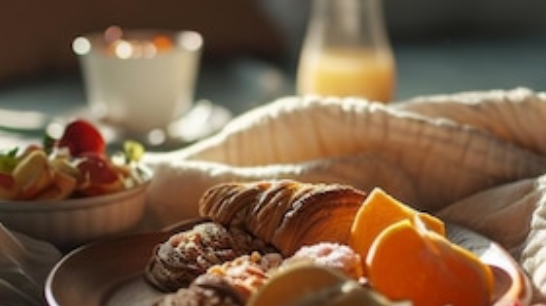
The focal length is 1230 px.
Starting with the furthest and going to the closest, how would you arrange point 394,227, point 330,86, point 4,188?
point 330,86, point 4,188, point 394,227

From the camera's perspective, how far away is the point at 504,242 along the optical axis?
1005 mm

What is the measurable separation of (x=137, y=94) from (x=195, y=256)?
54 centimetres

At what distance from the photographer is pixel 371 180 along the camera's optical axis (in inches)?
42.5

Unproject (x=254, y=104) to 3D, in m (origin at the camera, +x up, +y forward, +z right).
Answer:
(0.06, 1.63, -0.02)

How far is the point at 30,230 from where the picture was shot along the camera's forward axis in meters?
1.02

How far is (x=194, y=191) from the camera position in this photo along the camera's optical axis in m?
1.08

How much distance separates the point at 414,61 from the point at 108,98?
62cm

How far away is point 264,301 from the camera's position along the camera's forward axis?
0.78m

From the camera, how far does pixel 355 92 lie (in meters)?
1.49

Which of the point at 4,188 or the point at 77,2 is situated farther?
the point at 77,2

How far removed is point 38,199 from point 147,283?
0.15m

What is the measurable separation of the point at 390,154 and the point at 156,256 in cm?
27

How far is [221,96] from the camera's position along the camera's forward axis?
168cm

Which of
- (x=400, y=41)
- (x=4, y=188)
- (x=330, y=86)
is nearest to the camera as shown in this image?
(x=4, y=188)

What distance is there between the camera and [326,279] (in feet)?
2.56

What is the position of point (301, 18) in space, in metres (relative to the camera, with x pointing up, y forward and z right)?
(0.22, 2.01, 0.05)

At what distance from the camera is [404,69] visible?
72.0 inches

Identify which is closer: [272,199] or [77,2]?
[272,199]

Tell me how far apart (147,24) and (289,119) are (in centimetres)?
72

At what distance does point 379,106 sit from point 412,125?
47mm

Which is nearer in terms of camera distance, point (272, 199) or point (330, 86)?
point (272, 199)

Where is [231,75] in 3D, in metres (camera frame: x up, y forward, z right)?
(0.11, 1.81, -0.06)
